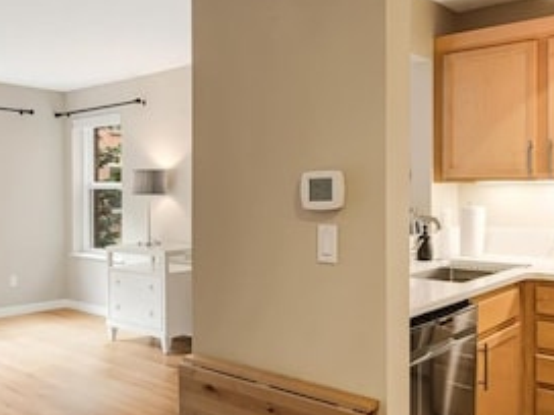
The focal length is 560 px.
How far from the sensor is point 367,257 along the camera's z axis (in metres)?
1.70

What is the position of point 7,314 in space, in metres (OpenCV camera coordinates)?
(-2.98, 1.18, 6.51)

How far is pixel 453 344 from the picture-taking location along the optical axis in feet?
7.04

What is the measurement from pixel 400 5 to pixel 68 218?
6.06m

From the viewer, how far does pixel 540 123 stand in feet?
9.84

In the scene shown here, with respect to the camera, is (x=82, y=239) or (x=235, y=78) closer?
(x=235, y=78)

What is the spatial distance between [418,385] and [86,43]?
397 cm

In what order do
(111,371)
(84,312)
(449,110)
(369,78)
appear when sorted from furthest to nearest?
(84,312), (111,371), (449,110), (369,78)

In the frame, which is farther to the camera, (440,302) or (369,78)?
(440,302)

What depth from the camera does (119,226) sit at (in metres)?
6.55

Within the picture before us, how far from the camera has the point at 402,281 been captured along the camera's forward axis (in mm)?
1725

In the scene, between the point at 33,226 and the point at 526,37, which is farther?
the point at 33,226

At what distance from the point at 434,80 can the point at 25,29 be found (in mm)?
3064

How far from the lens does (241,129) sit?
81.8 inches

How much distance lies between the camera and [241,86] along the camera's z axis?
2.07m

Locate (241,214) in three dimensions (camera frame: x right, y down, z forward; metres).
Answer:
(-0.12, 0.02, 2.09)

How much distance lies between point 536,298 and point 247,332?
1517 millimetres

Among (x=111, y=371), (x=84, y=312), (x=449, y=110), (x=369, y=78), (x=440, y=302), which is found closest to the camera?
(x=369, y=78)

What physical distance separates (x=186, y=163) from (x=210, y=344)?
354 cm

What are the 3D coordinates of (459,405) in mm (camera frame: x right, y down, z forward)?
(728, 785, 2195)

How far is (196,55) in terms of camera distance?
2.24 m

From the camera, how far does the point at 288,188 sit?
6.32 ft

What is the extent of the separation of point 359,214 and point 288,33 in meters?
0.67
